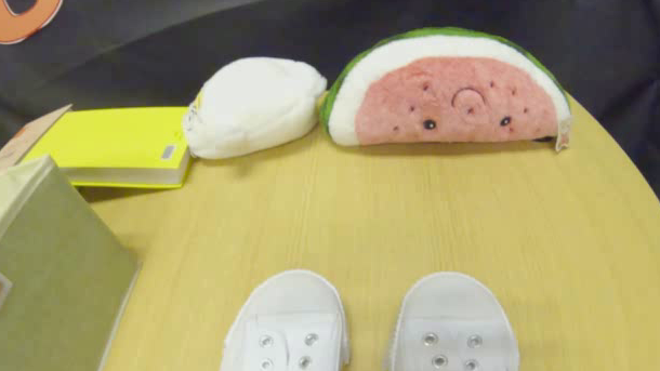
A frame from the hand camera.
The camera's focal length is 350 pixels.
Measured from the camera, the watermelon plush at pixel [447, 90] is 34.8 cm away.
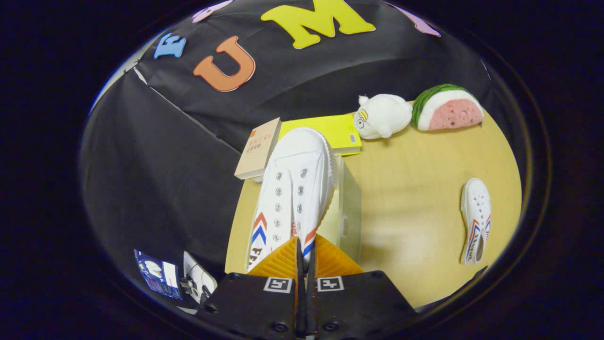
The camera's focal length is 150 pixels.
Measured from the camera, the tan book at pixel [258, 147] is 52.2 cm away.
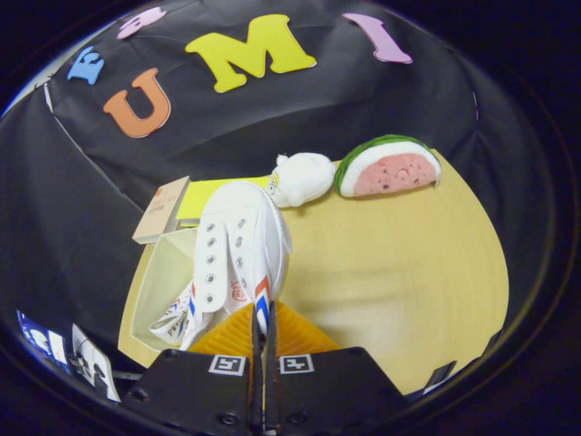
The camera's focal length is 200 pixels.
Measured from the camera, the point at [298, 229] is 48.8 cm away.
